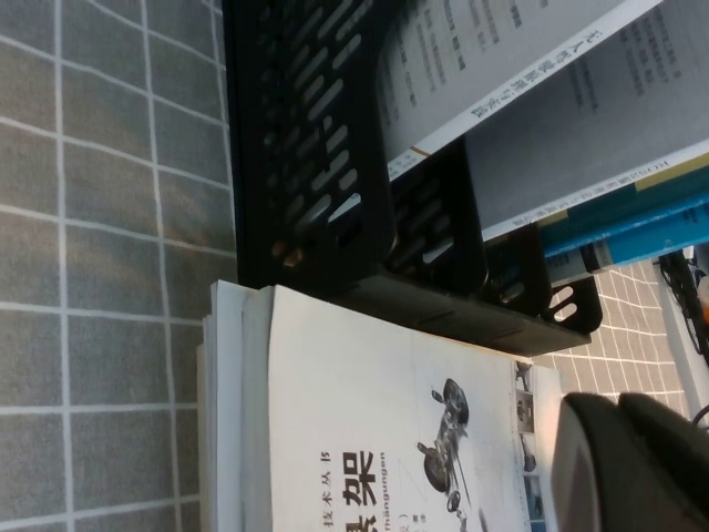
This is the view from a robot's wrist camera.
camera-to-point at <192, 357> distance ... 12.4 inches
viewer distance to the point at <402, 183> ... 15.5 inches
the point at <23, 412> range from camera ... 9.8 inches
